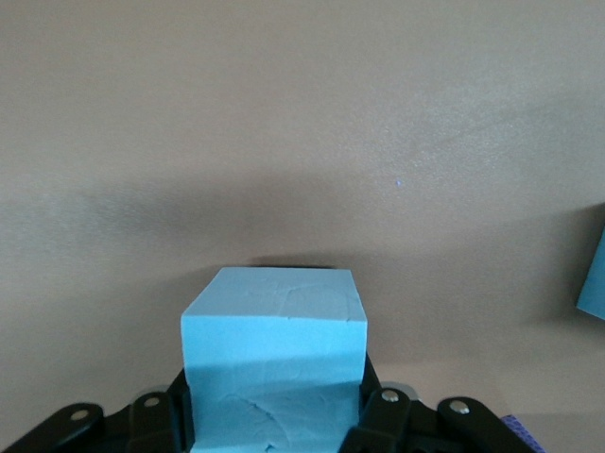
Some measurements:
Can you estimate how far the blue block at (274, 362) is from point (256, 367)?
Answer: That's roughly 6 millimetres.
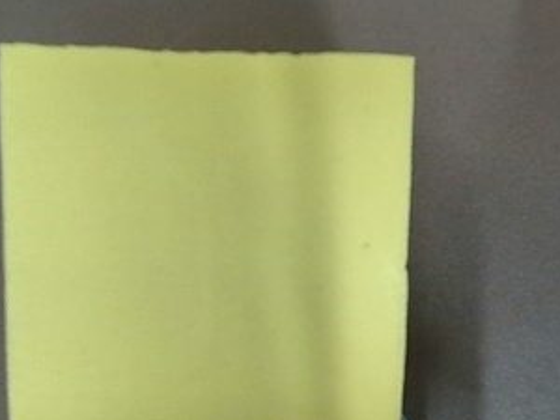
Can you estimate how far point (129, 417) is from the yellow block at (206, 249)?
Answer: That's roughly 28 millimetres.
